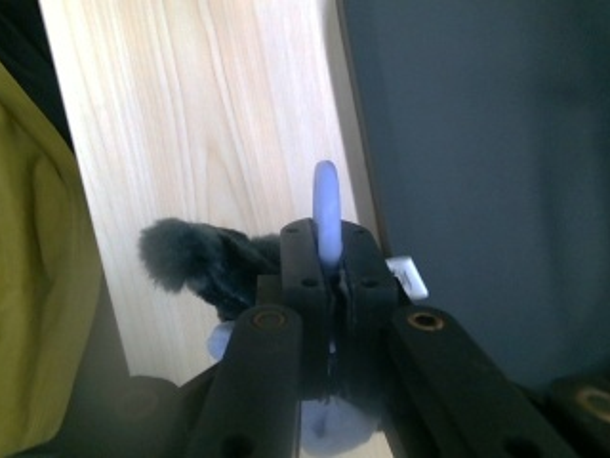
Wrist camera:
Query: I want to know how far pixel (54, 186) is from the camera. Use inches. Tell me briefly.
Result: The camera is 10.5 inches from pixel (54, 186).
Query: Is pixel (517, 340) at a shallower depth than pixel (8, 94)? Yes or no?
Result: yes
Query: Now find how far pixel (8, 94) is from pixel (2, 147). Use inches. Tell me briefly.
Result: roughly 2.2 inches
Query: Distance to pixel (2, 147) exceeds distance to pixel (142, 241) by how much in inches? Tell me briefly.
Result: 1.5 inches.
Query: Pixel (6, 353) is how far from the camera in inches? Tell me briefly.
Result: It's about 10.4 inches away.
Query: Length of the straight line joining pixel (6, 353) and pixel (134, 245) in inches? Tell me briefly.
Result: 5.4 inches or so.
Query: From the camera, how far is pixel (134, 245) in inches? Tell me briefly.
Result: It's roughly 8.6 inches from the lens.
Query: Can you estimate how far pixel (54, 186) is from pixel (517, 340) in inches? Tell me briefly.
Result: Roughly 11.7 inches in a straight line.
